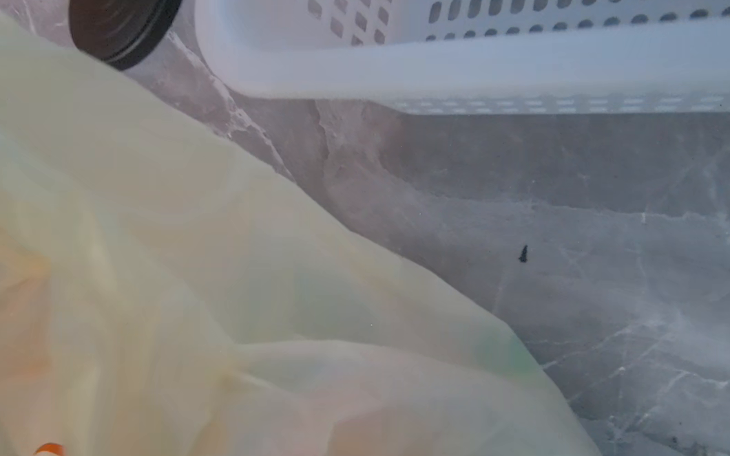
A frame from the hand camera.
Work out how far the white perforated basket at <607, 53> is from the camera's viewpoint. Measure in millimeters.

109

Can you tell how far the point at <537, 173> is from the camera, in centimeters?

21.3

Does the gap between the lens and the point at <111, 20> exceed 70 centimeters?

No

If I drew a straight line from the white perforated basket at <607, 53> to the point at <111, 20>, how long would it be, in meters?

0.343

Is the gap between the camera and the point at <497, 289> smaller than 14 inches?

Yes

